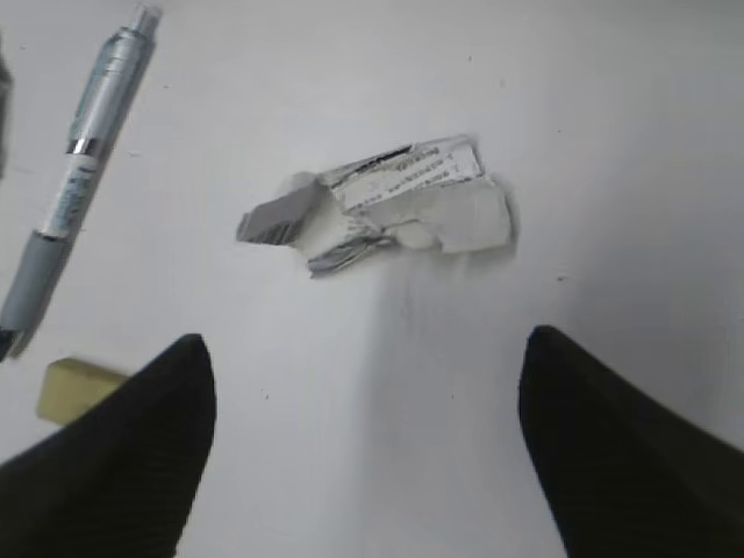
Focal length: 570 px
[INFO] fingertips to the waste paper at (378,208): 9 cm.
